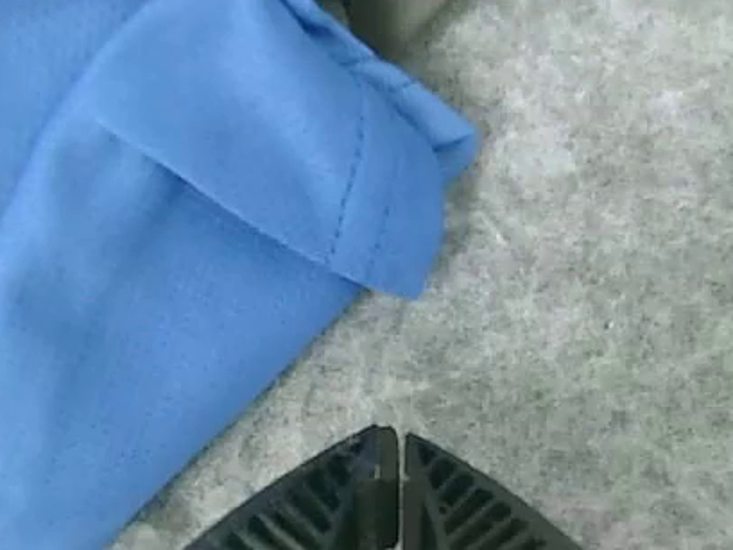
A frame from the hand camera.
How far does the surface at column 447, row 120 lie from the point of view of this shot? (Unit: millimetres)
~136 mm

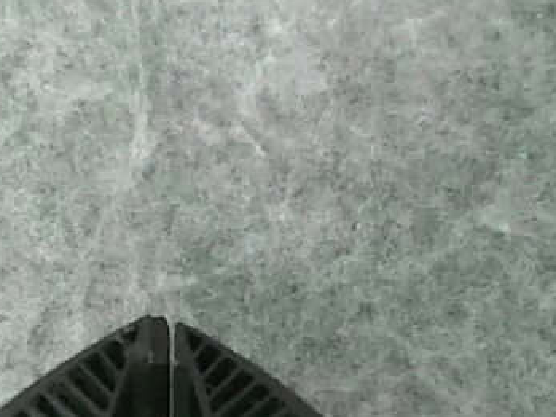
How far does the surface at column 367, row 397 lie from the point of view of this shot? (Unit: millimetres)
~137 mm

